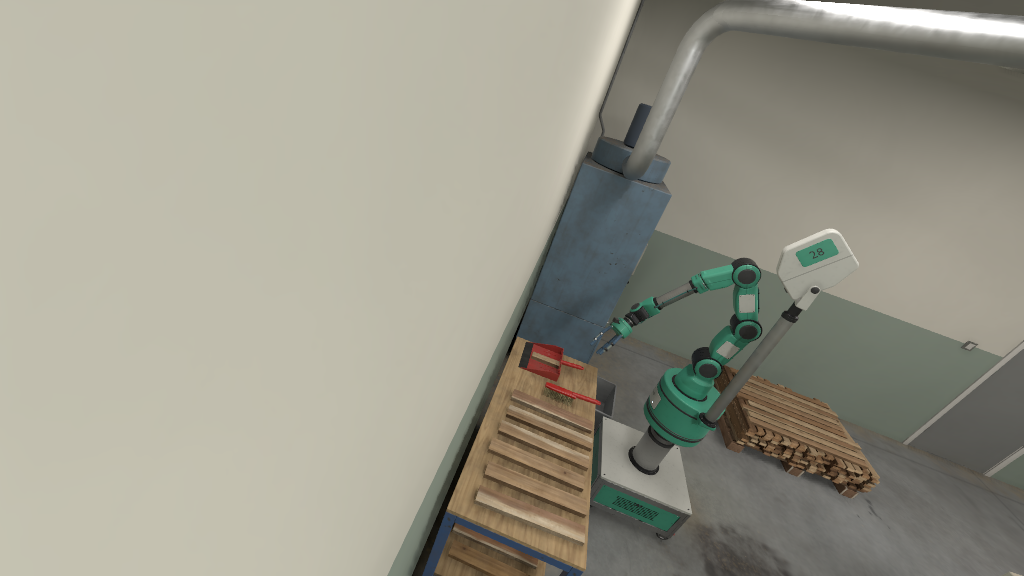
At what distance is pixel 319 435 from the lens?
196 millimetres

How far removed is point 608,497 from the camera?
7.407 ft

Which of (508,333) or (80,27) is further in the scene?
(508,333)

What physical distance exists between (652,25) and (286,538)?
3833mm

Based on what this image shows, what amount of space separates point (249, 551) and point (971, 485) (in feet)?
20.080

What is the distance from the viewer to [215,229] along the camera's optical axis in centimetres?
9.3

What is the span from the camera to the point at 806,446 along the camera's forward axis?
10.006ft

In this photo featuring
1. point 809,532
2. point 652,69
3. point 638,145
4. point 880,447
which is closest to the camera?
point 638,145

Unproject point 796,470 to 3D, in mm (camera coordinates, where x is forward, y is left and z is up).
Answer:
(3116, -2298, -1474)

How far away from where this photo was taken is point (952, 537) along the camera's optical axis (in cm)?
307.4

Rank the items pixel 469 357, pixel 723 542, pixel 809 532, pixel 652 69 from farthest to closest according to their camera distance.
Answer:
pixel 652 69
pixel 809 532
pixel 723 542
pixel 469 357

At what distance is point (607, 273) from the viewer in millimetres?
2822

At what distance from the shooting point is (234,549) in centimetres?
15.7

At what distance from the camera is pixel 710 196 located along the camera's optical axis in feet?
11.473

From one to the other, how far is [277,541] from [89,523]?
131 mm

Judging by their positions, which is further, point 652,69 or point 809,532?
point 652,69

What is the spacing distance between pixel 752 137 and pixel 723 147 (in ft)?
0.728

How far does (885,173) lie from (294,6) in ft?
14.467

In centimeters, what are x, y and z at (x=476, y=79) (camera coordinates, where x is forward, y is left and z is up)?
(22.2, 2.0, 12.0)

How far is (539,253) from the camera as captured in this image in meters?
2.125

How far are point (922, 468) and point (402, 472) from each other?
5513 mm

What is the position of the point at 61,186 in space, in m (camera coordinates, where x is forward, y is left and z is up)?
(0.062, 0.073, 0.016)

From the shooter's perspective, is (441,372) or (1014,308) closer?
(441,372)
